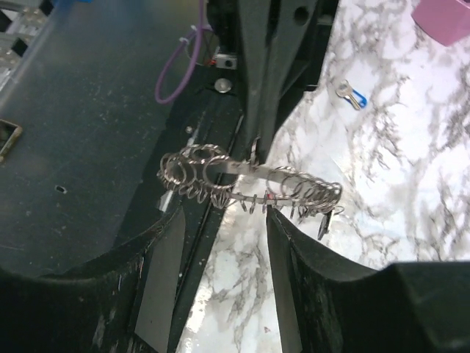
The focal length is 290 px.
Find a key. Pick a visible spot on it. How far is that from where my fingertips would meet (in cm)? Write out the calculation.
Where the fingertips would meet: at (225, 216), depth ≈ 14.9 cm
Key: at (345, 91), depth ≈ 48.3 cm
Ahead = object depth − fingertip depth = 48.3 − 14.9 = 33.4 cm
Right of the fingertips ≈ 18.9 cm
Down from the fingertips ≈ -16.5 cm
Distance = √(ahead² + right² + down²) = √(33.4² + 18.9² + (-16.5)²) = 41.8 cm
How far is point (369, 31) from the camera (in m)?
0.518
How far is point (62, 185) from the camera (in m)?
0.496
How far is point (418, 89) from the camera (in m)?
0.468
